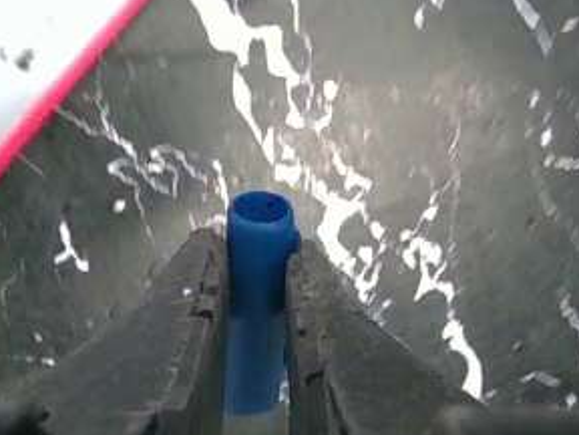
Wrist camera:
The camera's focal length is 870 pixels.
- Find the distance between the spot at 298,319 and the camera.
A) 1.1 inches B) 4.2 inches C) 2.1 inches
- B
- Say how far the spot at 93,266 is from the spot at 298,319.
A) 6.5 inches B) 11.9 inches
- A
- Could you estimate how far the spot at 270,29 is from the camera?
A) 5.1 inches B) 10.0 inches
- B
